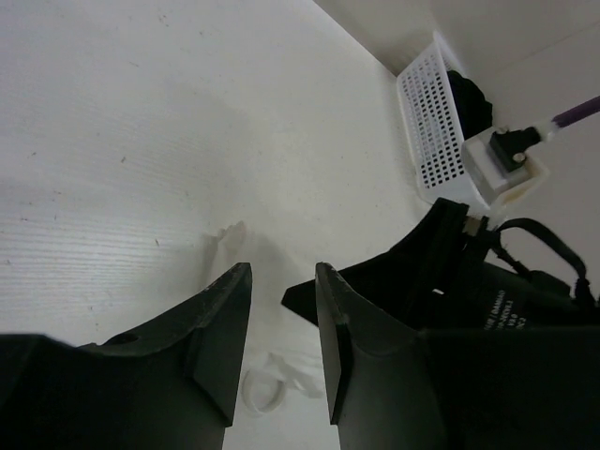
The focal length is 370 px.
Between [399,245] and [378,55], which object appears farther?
[378,55]

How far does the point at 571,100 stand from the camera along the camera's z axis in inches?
28.31

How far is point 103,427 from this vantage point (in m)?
0.047

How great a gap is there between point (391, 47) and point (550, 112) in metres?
0.356

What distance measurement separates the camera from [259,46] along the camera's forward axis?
0.427 metres

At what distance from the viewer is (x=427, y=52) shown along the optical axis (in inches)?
27.20

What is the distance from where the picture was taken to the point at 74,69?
25.4 cm

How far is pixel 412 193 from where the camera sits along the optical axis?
666 mm

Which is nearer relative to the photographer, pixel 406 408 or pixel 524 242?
pixel 406 408

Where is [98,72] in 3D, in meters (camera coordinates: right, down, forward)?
(-0.143, -0.116, 0.267)

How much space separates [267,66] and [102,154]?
0.807 feet

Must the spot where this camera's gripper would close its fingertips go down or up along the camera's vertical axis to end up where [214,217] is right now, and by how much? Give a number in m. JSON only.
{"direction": "up", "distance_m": 0.027}

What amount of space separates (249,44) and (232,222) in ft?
0.730

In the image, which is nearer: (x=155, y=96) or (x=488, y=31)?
(x=155, y=96)

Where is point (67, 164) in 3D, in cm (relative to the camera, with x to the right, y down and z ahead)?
(-14.6, -4.3, 23.5)

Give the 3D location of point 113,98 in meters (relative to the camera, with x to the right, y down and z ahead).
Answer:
(-0.134, -0.098, 0.271)

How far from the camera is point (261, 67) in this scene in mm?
418

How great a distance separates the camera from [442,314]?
7.56 inches

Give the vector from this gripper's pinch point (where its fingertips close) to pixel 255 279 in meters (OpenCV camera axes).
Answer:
(-0.029, 0.028, 0.180)

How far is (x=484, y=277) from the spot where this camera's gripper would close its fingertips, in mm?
116

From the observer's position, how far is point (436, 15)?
0.649 meters

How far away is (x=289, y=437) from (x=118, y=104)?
303mm

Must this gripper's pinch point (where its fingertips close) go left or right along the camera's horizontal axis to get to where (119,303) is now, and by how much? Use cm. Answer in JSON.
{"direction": "left", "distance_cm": 10.8}

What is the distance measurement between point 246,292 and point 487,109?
0.847 metres

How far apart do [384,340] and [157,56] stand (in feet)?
1.064

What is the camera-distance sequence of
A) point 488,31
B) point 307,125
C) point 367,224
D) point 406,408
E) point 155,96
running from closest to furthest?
point 406,408, point 155,96, point 307,125, point 367,224, point 488,31

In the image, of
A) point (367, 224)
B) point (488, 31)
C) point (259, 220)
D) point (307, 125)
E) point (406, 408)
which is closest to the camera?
point (406, 408)
